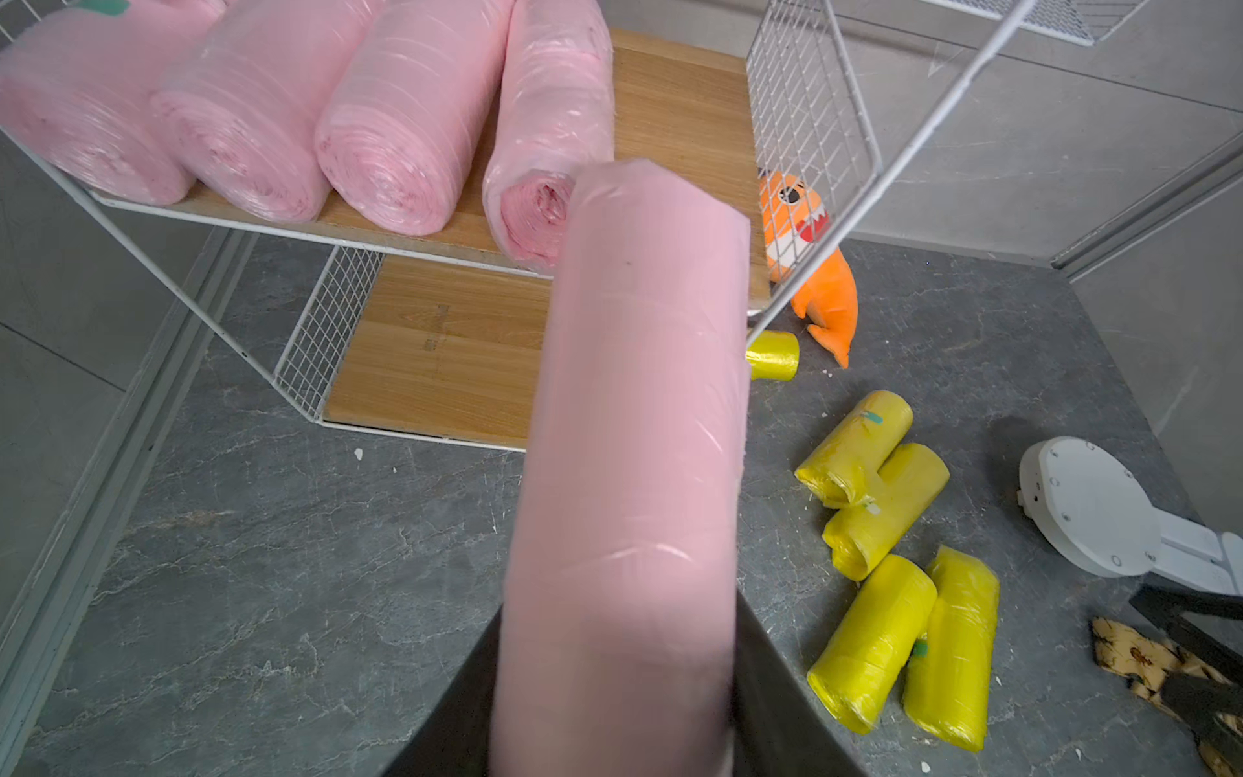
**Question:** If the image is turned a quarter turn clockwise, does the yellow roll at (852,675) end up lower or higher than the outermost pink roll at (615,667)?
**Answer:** lower

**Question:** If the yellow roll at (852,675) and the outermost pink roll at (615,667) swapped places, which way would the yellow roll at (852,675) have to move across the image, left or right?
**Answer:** left

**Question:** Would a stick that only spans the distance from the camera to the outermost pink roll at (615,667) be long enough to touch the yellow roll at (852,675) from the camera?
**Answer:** no

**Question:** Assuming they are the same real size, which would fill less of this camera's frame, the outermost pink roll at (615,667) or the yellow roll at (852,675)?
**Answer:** the yellow roll

